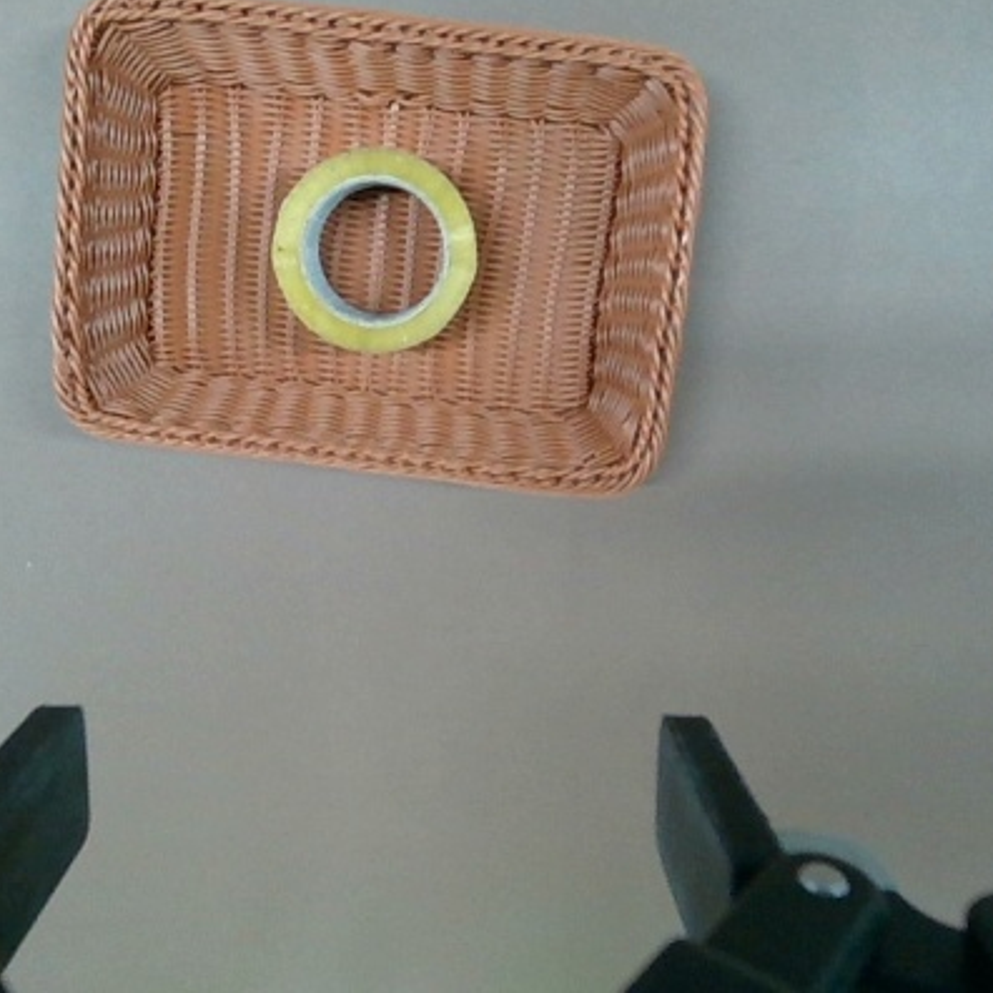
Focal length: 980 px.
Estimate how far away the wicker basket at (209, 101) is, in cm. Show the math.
True span ~ 34.6 cm
Opposite edges: (61, 205), (689, 278)
Span in the image = sqrt((689 - 61)**2 + (278 - 205)**2) = 632 px
Depth = focal length * true span / span in the image = 980 * 34.6 / 632 = 53.7 cm
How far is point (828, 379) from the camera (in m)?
0.592
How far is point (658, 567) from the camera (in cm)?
61.3
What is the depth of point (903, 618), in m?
0.613
